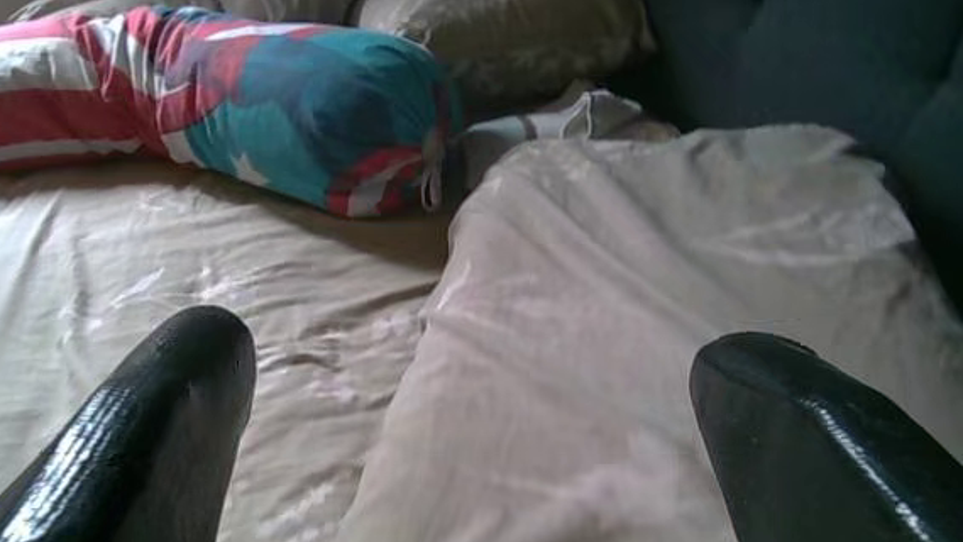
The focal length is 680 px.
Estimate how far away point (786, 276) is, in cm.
44.2
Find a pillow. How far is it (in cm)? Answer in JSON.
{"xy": [337, 119], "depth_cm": 69.4}
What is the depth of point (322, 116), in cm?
69.6
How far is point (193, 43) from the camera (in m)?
0.824
